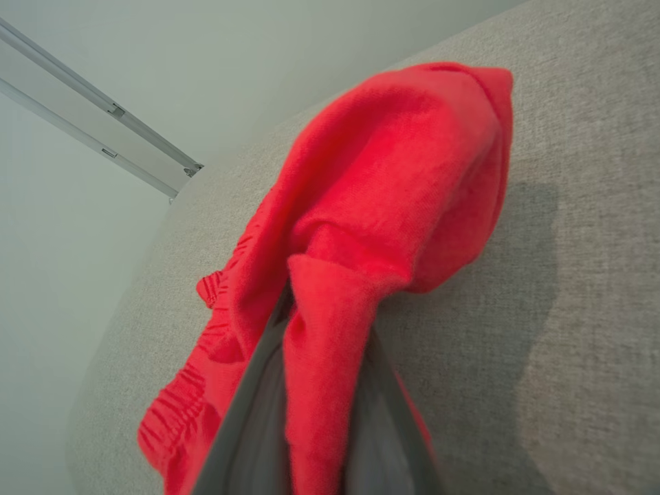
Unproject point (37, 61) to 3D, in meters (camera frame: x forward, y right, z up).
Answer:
(0.680, -0.653, 0.417)

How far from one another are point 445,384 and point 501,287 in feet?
0.142

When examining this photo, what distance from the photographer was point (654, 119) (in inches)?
5.15

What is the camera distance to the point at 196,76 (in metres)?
0.662

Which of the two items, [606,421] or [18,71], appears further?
[18,71]

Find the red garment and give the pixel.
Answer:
(390, 178)

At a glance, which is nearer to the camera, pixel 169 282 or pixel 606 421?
pixel 606 421

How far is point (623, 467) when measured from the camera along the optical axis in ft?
0.310

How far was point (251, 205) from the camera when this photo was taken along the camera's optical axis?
30.9 centimetres

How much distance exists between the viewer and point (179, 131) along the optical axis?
82.5 centimetres

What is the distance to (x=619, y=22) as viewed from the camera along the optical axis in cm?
16.5

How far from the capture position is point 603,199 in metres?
0.128

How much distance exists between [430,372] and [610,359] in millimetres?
58

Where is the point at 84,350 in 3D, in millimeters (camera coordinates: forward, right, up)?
(701, -544, -229)

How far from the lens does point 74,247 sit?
2.333 ft

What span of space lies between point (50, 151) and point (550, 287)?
3.068 feet

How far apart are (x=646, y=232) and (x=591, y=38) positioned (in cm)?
11.7

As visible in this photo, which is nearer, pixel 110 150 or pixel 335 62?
pixel 335 62
